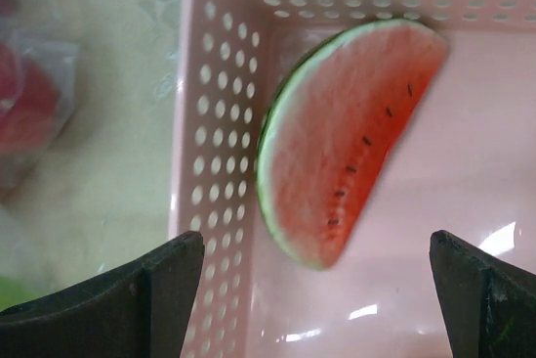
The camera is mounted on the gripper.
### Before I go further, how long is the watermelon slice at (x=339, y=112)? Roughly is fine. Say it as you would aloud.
Thirteen centimetres.

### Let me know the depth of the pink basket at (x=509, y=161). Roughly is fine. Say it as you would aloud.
Twenty-one centimetres.

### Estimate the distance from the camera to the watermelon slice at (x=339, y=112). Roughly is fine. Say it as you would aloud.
Twenty centimetres.

